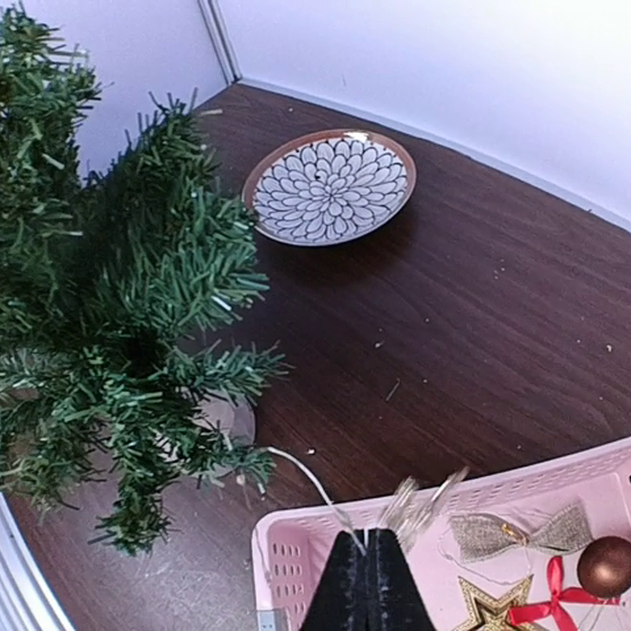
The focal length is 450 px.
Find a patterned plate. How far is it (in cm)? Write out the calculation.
Location: (329, 187)
Edges: (256, 211), (410, 160)
Apparent size = sqrt((410 - 256)^2 + (211 - 160)^2) = 162 px
True size: about 19.3 cm
Distance = focal length * true size / apparent size = 450 * 19.3 / 162 = 53.6 cm
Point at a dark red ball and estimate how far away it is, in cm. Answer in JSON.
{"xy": [609, 561], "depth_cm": 24.8}
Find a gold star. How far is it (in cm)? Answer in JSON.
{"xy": [489, 611], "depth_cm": 27.3}
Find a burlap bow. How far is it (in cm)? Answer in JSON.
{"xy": [484, 535], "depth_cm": 30.6}
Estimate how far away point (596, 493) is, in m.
0.307
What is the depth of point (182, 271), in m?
0.200
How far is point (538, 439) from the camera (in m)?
0.346
